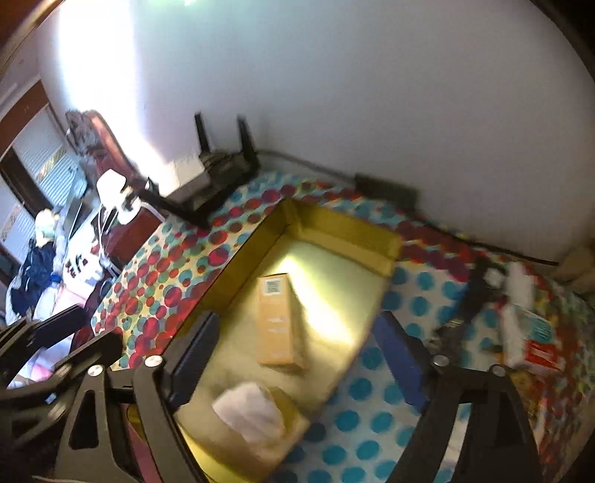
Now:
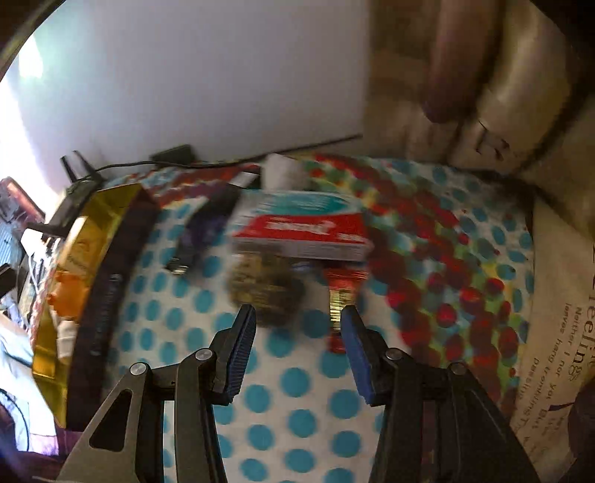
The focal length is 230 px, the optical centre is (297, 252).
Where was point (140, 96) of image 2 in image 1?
[395, 108]
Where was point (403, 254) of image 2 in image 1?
[556, 370]
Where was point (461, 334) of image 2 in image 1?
out of view
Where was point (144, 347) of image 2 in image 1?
[377, 430]
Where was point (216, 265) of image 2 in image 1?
[467, 360]
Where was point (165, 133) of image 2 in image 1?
[399, 165]
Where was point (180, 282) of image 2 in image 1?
hidden
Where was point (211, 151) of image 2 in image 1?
[441, 212]
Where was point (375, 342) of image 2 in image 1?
on the gripper
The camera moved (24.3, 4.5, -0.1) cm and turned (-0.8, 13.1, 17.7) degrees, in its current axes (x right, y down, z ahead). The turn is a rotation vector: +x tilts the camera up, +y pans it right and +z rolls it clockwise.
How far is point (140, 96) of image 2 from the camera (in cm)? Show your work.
Match in image 1: (395, 108)
Lens distortion: too large to triangulate
Depth ≈ 22.1 cm
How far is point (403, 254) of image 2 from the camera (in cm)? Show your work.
Match in image 1: (556, 370)
Lens distortion: too large to triangulate
Depth ≈ 18.8 cm
